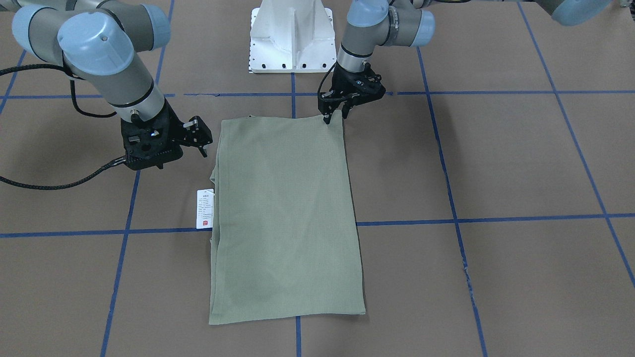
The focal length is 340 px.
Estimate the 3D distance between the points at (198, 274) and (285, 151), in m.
0.37
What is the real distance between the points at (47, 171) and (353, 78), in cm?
79.5
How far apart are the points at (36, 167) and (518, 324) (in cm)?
121.7
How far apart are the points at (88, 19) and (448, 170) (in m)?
0.82
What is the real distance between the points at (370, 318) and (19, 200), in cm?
87.8
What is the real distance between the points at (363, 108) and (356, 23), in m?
0.32
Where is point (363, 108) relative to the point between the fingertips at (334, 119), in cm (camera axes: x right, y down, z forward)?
8.6, -3.9, 3.9
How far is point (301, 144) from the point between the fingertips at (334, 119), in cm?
11.8
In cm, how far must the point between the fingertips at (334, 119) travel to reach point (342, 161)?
13.7
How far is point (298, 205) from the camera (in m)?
0.85
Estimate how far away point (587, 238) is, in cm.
85.3
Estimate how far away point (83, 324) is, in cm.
72.4
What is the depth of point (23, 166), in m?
0.87
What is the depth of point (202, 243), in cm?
80.9
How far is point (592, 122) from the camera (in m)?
1.01
